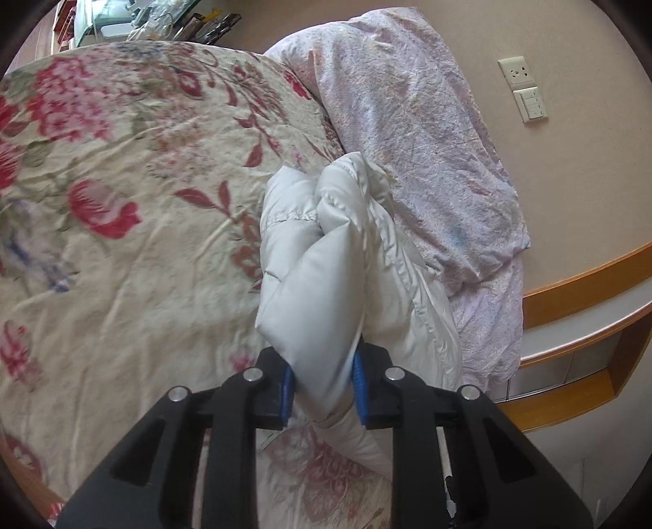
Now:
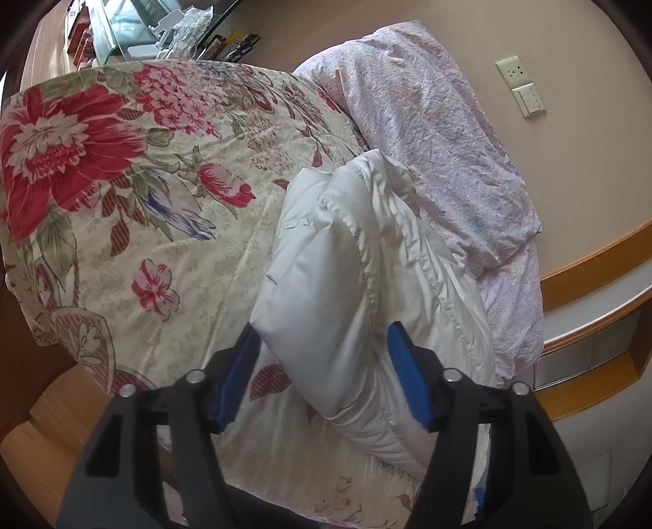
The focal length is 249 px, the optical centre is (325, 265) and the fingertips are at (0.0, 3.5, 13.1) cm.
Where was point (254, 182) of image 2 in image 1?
[145, 198]
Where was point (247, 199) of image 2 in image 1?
[128, 225]
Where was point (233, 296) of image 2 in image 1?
[98, 363]
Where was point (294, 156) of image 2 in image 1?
[219, 154]
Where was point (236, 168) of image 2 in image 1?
[121, 181]
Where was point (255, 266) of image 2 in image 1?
[127, 321]
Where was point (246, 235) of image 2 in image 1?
[118, 279]
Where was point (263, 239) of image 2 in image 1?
[143, 281]
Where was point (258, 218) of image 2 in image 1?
[138, 252]
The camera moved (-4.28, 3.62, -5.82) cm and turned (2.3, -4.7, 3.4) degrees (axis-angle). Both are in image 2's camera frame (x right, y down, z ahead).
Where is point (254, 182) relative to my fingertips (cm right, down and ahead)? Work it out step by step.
In image 1: (145, 198)
Lens distortion: too large to triangulate
Depth ≈ 18.1 cm
Right of the camera ≈ -5.5 cm
Down from the camera ≈ -6.4 cm
From the fingertips = (right, down, depth) - fingertips = (-5.5, -6.4, 18.1) - (0.0, 3.5, 13.1) = (-5.5, -9.9, 5.0) cm
Between the fingers? no
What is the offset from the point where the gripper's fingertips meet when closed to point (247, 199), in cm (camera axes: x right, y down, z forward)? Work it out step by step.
In image 1: (128, 225)
Lens distortion: too large to triangulate
Depth ≈ 17.0 cm
Right of the camera ≈ -5.6 cm
Down from the camera ≈ -4.8 cm
From the fingertips = (right, down, depth) - fingertips = (-5.6, -4.8, 17.0) - (0.0, 3.5, 13.1) = (-5.6, -8.3, 3.9) cm
Between the fingers? no
